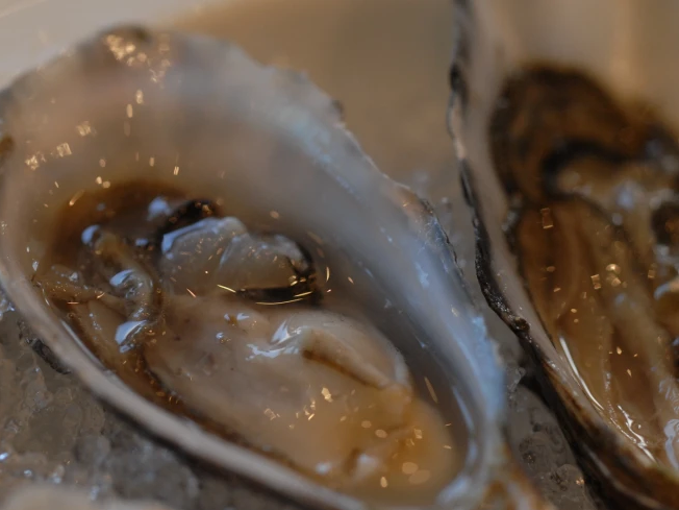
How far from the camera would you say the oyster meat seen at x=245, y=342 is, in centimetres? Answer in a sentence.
The camera is separated from the oyster meat seen at x=245, y=342 by 12.7 cm.
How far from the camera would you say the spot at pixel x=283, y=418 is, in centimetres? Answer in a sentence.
The camera is separated from the spot at pixel x=283, y=418 by 12.0 cm.
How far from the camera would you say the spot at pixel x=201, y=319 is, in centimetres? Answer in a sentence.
The camera is separated from the spot at pixel x=201, y=319 by 12.9 cm.
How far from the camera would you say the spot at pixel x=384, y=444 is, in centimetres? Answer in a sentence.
The camera is separated from the spot at pixel x=384, y=444 by 11.7 cm.
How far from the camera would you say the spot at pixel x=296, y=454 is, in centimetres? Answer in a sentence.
The camera is separated from the spot at pixel x=296, y=454 by 11.6 cm.
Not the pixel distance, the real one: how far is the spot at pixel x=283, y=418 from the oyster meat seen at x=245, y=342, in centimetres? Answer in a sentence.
The actual distance between the spot at pixel x=283, y=418 and the oyster meat seen at x=245, y=342 is close to 1.2 cm.
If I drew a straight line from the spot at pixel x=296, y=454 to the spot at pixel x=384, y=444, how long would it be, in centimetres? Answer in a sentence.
The spot at pixel x=296, y=454 and the spot at pixel x=384, y=444 are 1.0 cm apart.
